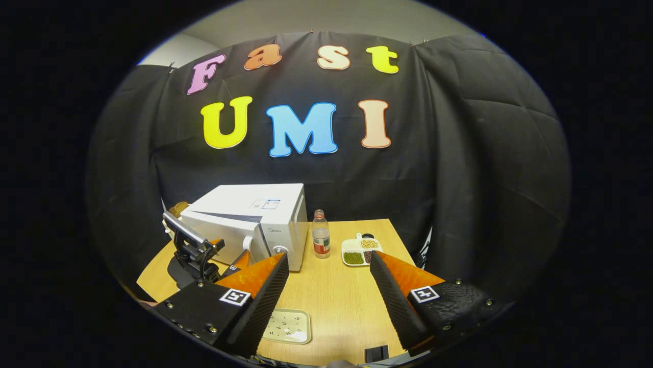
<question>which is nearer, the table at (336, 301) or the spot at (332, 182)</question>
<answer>Looks like the table at (336, 301).</answer>
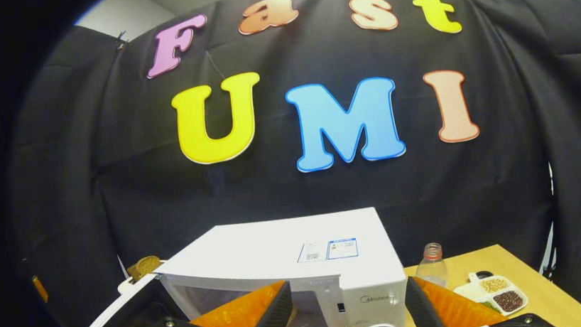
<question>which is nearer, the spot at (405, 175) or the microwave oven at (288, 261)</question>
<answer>Looks like the microwave oven at (288, 261).</answer>
